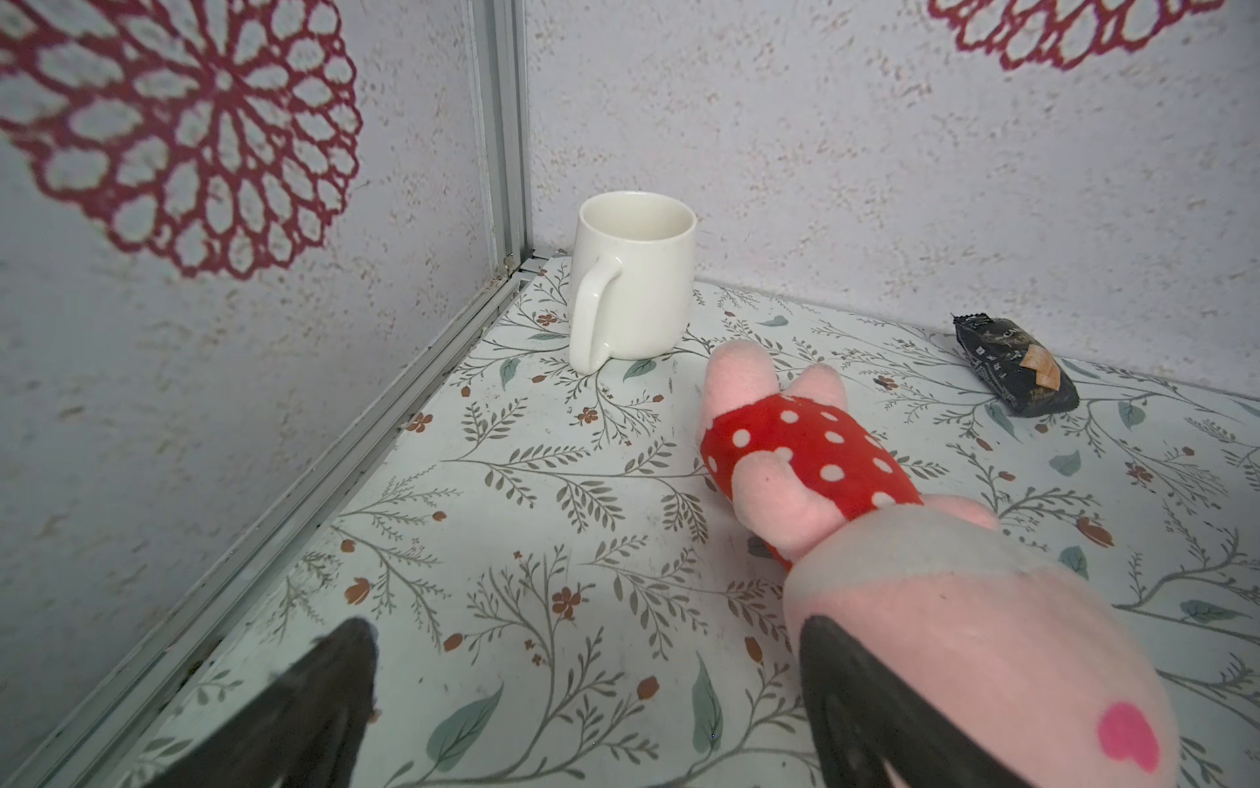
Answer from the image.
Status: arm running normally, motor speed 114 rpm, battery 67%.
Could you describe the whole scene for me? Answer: A white mug, a pink plush toy and a small dark packet sit on a surface covered with a leafy floral print. Pale speckled panels with red lacy designs stand behind and to the left. Two dark, blurry gripper fingers show at the bottom edge.
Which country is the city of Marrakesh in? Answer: Marrakesh is in Morocco.
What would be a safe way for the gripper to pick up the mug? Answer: Grip the handle gently, keeping it upright.
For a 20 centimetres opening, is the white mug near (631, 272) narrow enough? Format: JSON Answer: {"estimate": true}
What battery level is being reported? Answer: The battery level is reported as 67%.
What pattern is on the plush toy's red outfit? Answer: White polka dots.
